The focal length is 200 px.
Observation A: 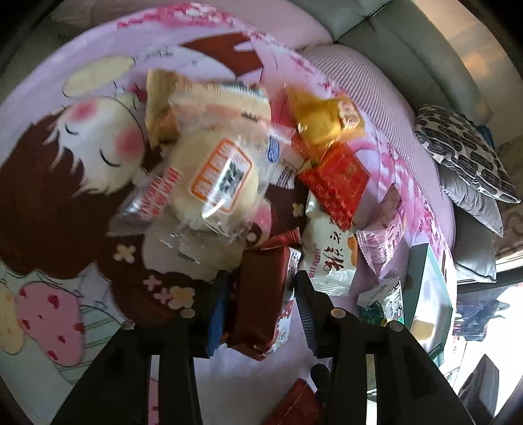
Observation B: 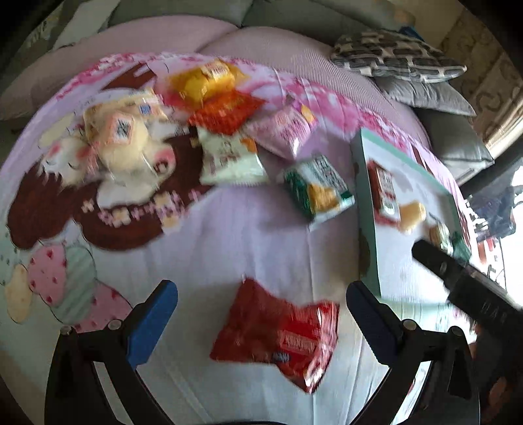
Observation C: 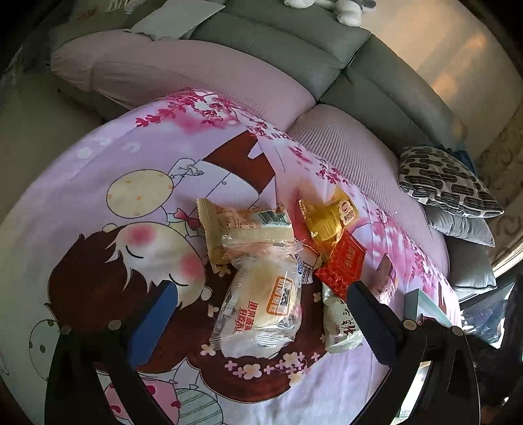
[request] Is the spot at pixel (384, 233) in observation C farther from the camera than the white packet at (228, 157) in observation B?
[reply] yes
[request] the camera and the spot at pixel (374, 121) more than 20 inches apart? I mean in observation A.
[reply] no
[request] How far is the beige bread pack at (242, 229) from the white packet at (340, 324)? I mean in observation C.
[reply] 5.8 inches
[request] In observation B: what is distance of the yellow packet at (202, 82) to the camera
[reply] 7.5 inches
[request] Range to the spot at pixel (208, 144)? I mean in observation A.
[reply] 3.4 inches
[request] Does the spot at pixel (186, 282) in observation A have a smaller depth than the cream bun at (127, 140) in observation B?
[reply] yes
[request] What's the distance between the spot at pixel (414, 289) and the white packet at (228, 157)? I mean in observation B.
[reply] 10.8 inches
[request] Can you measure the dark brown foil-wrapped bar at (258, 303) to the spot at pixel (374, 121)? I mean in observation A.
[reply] 14.7 inches
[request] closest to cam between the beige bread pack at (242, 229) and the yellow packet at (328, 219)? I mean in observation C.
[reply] the beige bread pack
